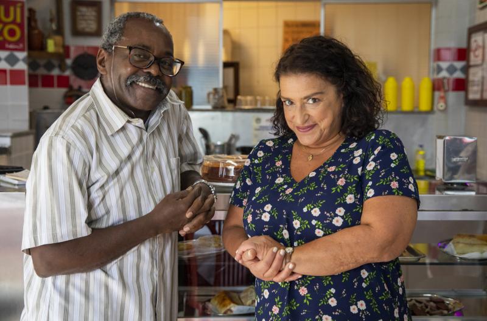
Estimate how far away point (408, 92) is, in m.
5.238
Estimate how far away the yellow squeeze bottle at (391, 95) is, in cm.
522.7
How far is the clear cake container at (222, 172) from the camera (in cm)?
214.6
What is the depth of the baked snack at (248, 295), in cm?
229.9
